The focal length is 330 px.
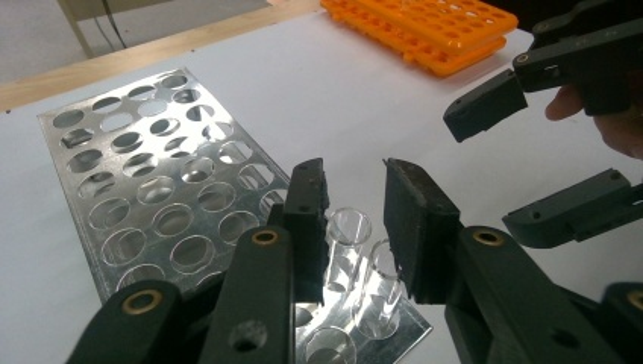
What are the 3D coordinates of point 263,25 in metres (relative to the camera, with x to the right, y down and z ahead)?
(-0.091, -0.245, 0.510)

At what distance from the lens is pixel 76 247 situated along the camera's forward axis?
23.1 cm

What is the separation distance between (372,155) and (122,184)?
0.20 meters

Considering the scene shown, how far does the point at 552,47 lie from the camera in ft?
0.52

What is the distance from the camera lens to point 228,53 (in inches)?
16.17

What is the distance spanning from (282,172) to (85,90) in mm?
309

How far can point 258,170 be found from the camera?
18.3cm

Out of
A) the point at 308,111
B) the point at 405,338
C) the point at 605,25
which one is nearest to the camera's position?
the point at 405,338

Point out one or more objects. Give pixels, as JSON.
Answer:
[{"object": "glass test tube", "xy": [345, 254]}]

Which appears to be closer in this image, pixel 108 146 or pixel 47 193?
pixel 108 146

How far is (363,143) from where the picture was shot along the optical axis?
30.7 cm

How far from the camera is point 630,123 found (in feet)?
0.54

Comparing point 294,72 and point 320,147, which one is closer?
point 320,147

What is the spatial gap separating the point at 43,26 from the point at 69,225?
99.59 inches

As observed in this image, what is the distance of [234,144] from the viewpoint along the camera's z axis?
0.643ft

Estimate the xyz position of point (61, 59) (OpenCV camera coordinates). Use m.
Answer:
(-1.389, -0.654, 1.744)

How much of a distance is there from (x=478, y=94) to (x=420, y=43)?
0.809 feet

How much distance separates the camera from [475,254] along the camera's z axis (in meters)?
0.07
